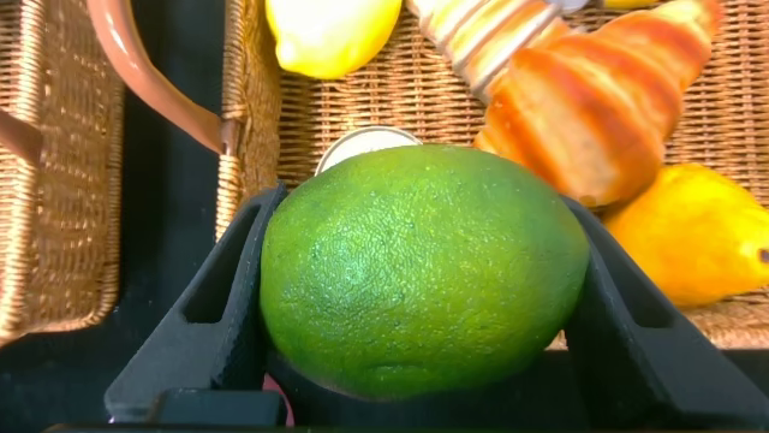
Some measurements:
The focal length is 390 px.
Give your best guess for how wide the round green citrus fruit at 419,271 is. Answer in millimeters. Leave out the unit.
73
Estimate the camera's range to the croissant at 601,98. Answer in millimeters. Leave out the unit.
158
